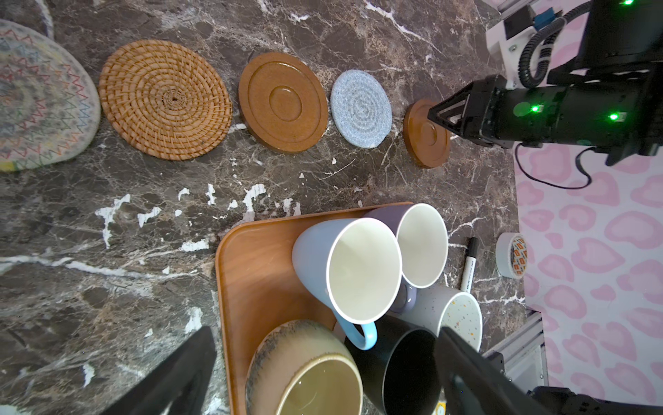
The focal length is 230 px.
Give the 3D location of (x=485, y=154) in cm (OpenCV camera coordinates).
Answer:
(35.0, -10.5, 49.9)

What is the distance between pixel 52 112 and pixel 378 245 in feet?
0.950

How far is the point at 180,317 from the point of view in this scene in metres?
0.223

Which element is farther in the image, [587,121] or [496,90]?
[496,90]

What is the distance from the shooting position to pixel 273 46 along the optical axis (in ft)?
0.920

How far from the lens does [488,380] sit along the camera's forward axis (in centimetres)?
6.6

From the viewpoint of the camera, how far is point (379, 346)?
0.723 feet

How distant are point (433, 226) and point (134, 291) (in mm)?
315

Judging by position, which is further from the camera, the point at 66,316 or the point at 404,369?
the point at 404,369

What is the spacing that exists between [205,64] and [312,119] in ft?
0.406

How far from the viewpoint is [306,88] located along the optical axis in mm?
288

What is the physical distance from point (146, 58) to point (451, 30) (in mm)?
522

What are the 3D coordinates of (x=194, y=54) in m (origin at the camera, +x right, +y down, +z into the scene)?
(-0.129, -0.144, 0.235)

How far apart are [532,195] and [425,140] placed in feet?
1.390

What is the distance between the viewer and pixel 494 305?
0.491 meters

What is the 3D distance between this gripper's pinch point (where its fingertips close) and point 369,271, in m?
0.150

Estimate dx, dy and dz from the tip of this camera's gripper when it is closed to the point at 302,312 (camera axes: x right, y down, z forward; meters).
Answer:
(-0.024, 0.067, 0.185)

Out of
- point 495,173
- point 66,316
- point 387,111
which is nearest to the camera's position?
point 66,316

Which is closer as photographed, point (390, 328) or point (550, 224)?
point (390, 328)

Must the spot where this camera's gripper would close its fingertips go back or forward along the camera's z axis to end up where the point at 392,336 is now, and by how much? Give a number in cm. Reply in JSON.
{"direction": "forward", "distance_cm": 12.9}

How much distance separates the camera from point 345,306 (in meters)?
0.205

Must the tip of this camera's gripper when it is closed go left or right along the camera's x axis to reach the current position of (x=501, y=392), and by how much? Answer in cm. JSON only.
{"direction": "right", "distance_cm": 4.9}

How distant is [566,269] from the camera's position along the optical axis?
0.550 meters

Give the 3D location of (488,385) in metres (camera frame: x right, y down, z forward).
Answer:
(0.047, 0.047, 0.066)

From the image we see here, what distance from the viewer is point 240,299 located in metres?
0.247

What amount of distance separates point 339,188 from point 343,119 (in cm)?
8.7

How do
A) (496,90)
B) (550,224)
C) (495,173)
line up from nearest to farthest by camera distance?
(496,90)
(495,173)
(550,224)
